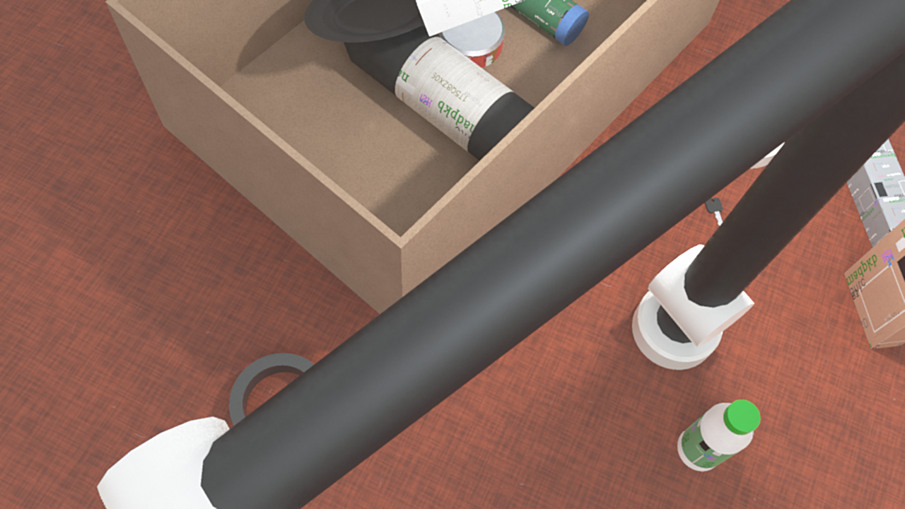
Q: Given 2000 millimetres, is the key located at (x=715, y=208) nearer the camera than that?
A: Yes
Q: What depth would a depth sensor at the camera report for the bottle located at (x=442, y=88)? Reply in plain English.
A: 990 millimetres or so.
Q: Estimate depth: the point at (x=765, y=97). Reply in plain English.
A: The point at (x=765, y=97) sits about 400 millimetres away.
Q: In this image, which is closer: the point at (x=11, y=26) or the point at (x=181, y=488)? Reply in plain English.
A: Should be the point at (x=181, y=488).
